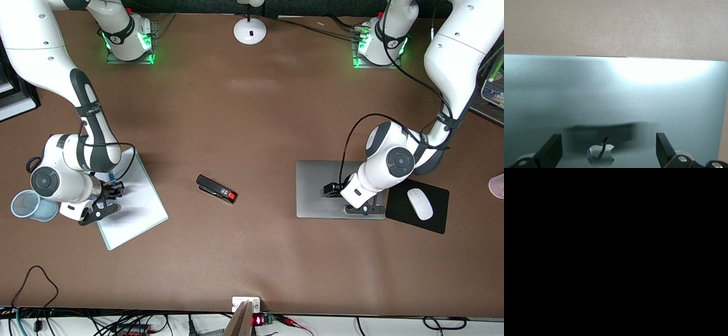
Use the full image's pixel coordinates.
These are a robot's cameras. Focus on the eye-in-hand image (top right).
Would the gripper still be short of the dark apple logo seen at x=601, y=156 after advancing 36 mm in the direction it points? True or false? false
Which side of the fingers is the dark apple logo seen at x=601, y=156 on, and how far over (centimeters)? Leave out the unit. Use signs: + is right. -1.1
